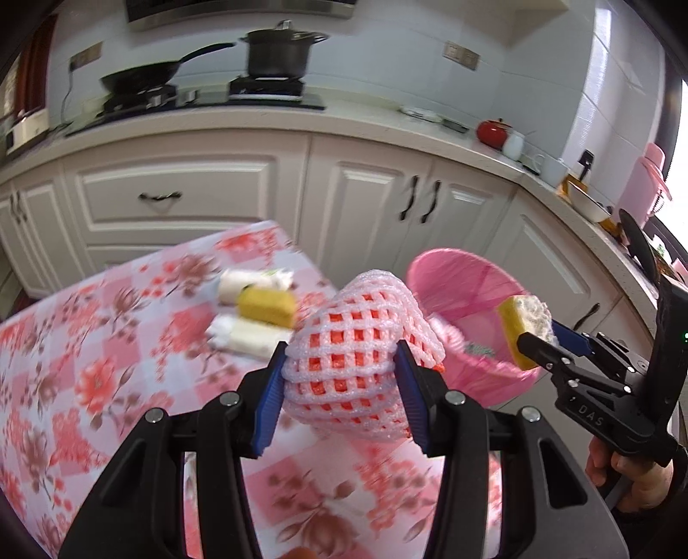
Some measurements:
**Question:** Determine whether the sponge at 522,327 is located at a distance greater than 40 centimetres from the camera.
**Answer:** no

**Question:** How far away from the viewer does the red pot at 492,131 sit? Give it in cm. A rough figure will do.
**Answer:** 78 centimetres

**Question:** quick check: the spot at 270,112 or the spot at 410,89 closer to cam?
**Answer:** the spot at 270,112

**Question:** distance the sponge at 522,327 and the red pot at 492,131
Give it in cm. A rough figure will do.
**Answer:** 96 centimetres

**Question:** From the camera's point of view, is the spot at 355,385 more than 6 centimetres away?
**Answer:** yes

**Question:** Would you say the spot at 466,312 sits under 87 centimetres away from the camera?
**Answer:** yes

